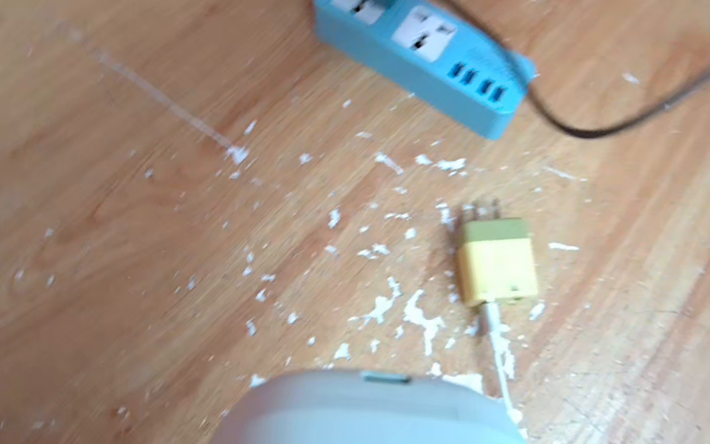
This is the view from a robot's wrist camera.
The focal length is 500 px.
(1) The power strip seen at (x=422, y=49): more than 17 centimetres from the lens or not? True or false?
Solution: true
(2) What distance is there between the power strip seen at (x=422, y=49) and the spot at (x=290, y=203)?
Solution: about 13.2 centimetres
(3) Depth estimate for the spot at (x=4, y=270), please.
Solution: about 29.9 centimetres
